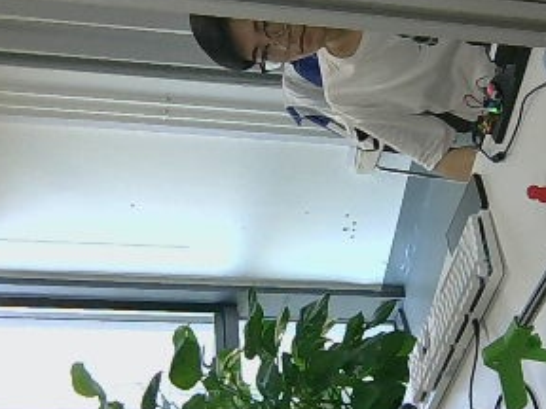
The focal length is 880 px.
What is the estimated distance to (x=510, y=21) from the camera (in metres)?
0.539

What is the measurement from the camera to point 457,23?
53.7cm

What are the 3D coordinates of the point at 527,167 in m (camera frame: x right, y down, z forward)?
(0.360, -0.052, 1.223)

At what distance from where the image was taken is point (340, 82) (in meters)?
1.704

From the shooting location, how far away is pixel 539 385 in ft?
3.711

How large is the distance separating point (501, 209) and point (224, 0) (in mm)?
883

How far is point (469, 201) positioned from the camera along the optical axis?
1.437 meters

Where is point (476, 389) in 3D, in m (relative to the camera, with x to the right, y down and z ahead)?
(0.319, 0.290, 1.360)

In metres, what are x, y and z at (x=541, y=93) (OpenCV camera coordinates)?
(0.369, -0.153, 1.191)

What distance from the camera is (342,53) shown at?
168.2cm

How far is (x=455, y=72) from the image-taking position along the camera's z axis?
65.61 inches

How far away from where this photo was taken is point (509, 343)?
1.006 meters

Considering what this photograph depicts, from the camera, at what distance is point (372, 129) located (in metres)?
1.749
